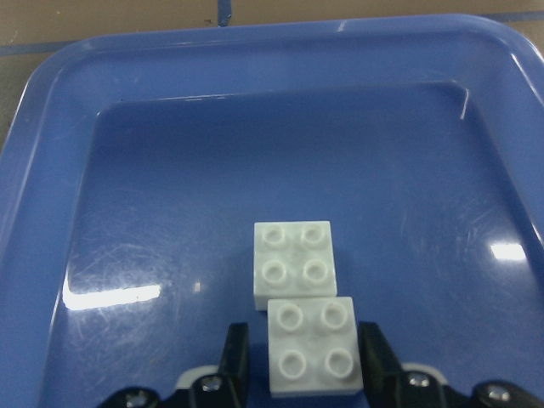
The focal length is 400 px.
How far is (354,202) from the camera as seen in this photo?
0.637 ft

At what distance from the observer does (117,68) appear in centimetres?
21.9

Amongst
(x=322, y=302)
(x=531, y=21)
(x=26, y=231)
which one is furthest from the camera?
(x=531, y=21)

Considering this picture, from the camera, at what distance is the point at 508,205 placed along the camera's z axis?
191 millimetres

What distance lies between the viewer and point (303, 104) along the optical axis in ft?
0.75

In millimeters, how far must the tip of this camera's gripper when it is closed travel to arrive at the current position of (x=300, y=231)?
46

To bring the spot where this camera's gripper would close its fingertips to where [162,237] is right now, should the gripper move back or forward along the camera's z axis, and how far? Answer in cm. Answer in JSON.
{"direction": "forward", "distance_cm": 2.6}

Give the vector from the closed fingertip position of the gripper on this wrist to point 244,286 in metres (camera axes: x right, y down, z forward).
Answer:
(-0.025, -0.021, 0.013)

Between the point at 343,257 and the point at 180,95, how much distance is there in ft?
0.44

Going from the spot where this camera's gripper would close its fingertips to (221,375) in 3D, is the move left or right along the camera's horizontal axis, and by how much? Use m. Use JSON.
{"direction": "left", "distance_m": 0.027}

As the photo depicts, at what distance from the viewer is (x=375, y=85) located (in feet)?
0.77

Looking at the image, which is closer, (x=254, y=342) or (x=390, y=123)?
(x=254, y=342)

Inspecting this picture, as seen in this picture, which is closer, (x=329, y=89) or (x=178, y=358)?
(x=178, y=358)

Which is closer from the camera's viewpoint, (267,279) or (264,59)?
(267,279)

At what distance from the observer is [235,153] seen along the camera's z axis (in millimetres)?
212

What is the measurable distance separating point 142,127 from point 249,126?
0.198ft

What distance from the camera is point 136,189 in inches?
7.93

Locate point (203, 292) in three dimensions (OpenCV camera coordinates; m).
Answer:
(-0.031, 0.039, 0.172)

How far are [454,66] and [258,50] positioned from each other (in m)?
0.11

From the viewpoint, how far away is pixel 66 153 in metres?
0.20

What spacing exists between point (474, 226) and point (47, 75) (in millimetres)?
226

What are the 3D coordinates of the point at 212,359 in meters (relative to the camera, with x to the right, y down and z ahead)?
(-0.024, 0.062, 0.157)

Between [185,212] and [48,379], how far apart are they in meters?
0.09

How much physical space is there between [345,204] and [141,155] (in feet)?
0.36

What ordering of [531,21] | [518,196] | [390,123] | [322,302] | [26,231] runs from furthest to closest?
[531,21]
[390,123]
[518,196]
[26,231]
[322,302]

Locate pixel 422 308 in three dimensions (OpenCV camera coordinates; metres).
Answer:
(0.063, 0.044, 0.166)

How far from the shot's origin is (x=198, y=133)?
21.9 centimetres
